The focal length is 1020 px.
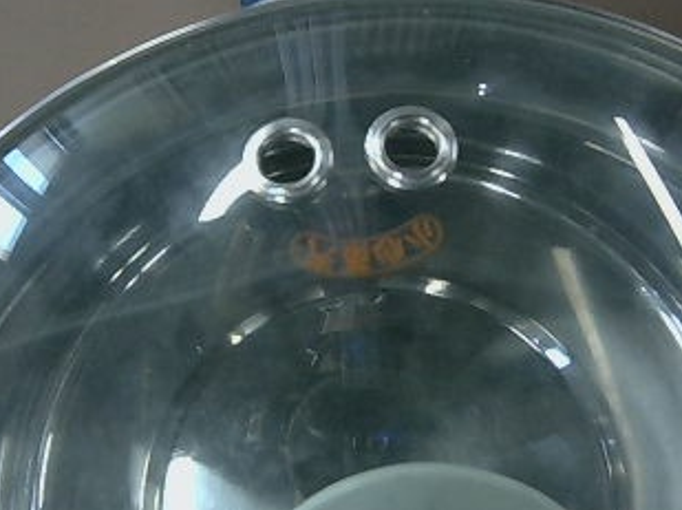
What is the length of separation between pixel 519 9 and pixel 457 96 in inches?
0.94

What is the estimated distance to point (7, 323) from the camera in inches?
8.36

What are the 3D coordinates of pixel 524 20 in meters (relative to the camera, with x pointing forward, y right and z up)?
(0.191, 0.035, 0.044)

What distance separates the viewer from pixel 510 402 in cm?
27.1

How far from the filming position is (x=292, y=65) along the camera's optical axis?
0.656ft

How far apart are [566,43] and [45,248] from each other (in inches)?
4.39

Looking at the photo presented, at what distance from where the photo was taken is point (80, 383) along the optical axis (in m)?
0.243

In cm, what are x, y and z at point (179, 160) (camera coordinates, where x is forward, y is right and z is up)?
(21.3, -3.4, 2.0)

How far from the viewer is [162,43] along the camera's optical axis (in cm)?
19.0

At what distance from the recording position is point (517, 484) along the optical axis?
0.524ft

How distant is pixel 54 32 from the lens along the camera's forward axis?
328mm

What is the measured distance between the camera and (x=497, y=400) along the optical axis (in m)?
0.271

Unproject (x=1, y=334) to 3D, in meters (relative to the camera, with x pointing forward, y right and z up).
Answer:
(0.212, -0.071, -0.016)

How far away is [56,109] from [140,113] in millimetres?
17

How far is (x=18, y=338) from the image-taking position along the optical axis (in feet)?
0.713
